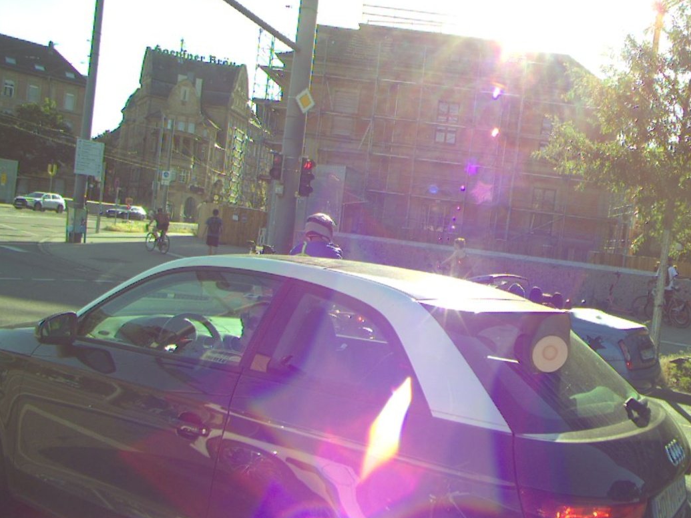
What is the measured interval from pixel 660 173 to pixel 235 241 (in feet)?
94.9

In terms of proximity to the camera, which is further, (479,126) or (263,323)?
(479,126)

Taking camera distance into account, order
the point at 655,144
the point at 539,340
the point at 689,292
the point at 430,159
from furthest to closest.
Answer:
the point at 430,159
the point at 689,292
the point at 655,144
the point at 539,340

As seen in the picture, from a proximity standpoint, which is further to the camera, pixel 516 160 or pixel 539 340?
pixel 516 160

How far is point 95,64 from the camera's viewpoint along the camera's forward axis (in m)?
26.3

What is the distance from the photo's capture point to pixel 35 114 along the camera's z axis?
261ft

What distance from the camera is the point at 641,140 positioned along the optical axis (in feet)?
29.8

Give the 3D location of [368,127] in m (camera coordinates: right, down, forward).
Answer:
(1.47, -7.32, 38.25)

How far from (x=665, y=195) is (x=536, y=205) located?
34.5m

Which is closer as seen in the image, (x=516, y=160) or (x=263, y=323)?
(x=263, y=323)

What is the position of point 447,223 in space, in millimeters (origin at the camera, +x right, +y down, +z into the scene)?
(6963, -2281, 43771)

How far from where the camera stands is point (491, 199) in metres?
37.5

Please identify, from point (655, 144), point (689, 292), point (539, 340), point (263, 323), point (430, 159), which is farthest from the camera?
point (430, 159)

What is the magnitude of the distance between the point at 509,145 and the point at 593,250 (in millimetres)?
7736

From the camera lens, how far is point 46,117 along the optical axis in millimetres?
79714

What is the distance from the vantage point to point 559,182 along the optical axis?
3719 cm

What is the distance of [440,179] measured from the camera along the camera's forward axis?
121ft

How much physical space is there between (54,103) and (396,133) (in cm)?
5847

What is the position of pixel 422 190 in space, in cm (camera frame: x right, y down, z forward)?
(455, -381, 3775)

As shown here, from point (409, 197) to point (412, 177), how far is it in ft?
3.69

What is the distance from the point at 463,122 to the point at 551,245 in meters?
8.56

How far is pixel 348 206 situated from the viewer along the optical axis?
99.9 feet

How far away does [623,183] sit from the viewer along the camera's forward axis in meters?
9.38
